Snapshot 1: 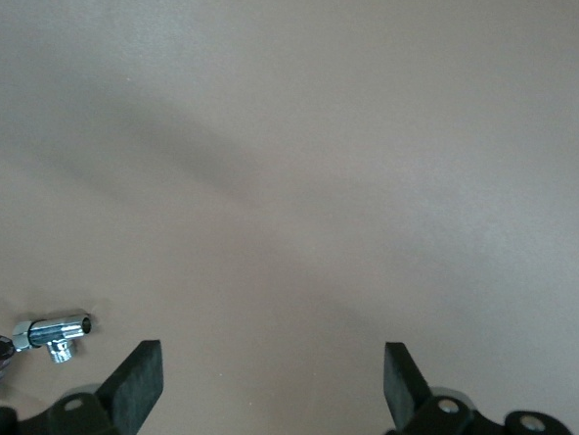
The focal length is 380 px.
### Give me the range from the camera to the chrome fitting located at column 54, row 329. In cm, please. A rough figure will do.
32

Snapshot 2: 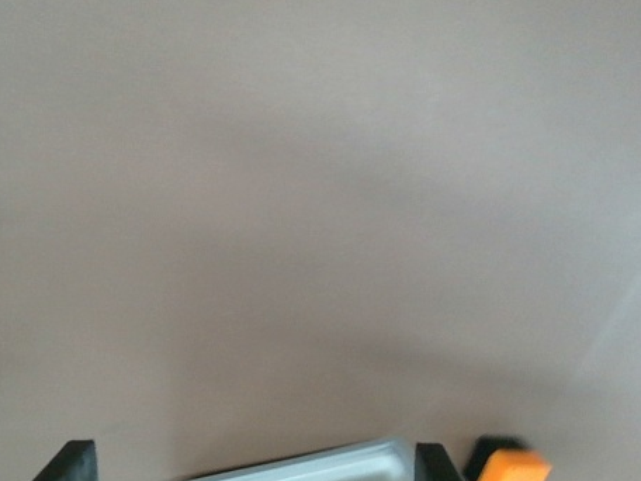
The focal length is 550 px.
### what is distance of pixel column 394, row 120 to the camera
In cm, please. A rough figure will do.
54

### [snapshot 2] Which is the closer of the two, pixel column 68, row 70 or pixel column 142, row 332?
pixel column 68, row 70

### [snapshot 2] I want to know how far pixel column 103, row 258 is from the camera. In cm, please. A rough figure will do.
49

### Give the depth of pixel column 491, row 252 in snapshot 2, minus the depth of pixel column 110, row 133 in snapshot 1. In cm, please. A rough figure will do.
34

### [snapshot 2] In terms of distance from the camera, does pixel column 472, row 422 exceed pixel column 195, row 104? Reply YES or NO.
YES

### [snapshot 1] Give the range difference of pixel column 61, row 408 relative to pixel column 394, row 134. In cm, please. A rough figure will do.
-19

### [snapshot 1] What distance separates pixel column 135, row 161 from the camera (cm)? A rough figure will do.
30

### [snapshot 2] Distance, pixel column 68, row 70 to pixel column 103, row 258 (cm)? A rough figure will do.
16

